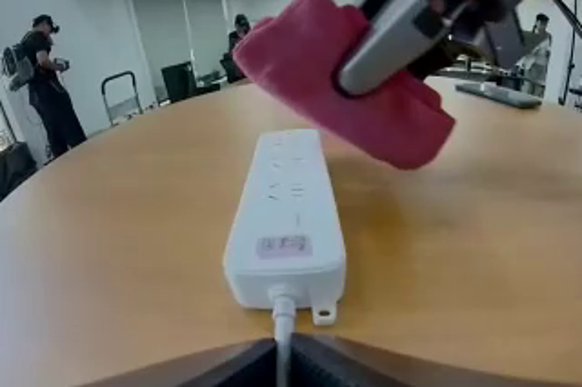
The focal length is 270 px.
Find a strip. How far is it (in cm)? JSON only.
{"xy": [286, 218], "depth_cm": 13.8}
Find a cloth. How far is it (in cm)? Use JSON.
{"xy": [328, 71], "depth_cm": 15.4}
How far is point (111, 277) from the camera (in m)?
0.16
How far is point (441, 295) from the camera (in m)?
0.12
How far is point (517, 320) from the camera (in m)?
0.10
